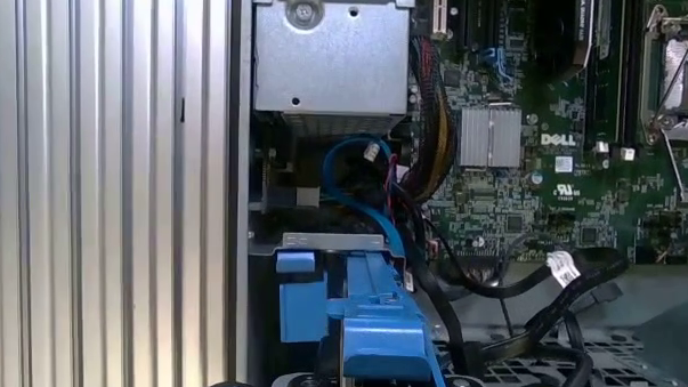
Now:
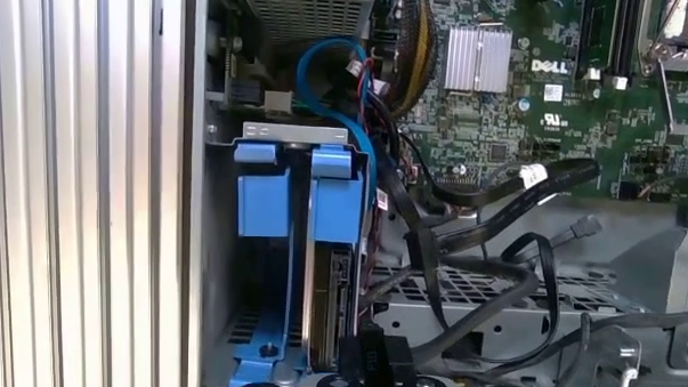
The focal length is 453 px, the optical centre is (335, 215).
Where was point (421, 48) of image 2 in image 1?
[442, 141]
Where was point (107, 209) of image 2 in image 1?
[131, 292]
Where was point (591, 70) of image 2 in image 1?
[599, 143]
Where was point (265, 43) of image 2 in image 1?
[293, 143]
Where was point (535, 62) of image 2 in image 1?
[544, 136]
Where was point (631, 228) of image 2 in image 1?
[650, 290]
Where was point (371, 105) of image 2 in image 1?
[395, 194]
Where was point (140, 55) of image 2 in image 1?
[163, 142]
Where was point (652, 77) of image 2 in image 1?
[656, 145]
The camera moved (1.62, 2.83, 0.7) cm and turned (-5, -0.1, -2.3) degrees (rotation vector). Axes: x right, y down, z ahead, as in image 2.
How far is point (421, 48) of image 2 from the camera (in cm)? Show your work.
In image 1: (442, 141)
Lens distortion: small
Without the rotation = (442, 141) rotated by (5, 0.1, 2.3) degrees = (449, 104)
Shift in y = 104 - 48 = 56 px
Pixels from centre = 104 - 215 = -111 px
Depth = (focal length · move down - pixels from centre · move ahead) / shift = (453 · 2.83 - (-111) · 0.7) / 56 = (1281.99 - (-77.7)) / 56 = 1359.69 / 56 = 24.3 cm
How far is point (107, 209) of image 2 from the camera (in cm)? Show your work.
In image 1: (131, 292)
Lens distortion: small
Without the rotation = (131, 292) rotated by (5, 0.1, 2.3) degrees = (132, 244)
Shift in y = 244 - 209 = 35 px
Pixels from centre = 244 - 215 = 29 px
Depth = (focal length · move down - pixels from centre · move ahead) / shift = (453 · 2.83 - 29 · 0.7) / 35 = (1281.99 - 20.3) / 35 = 1261.69 / 35 = 36.0 cm
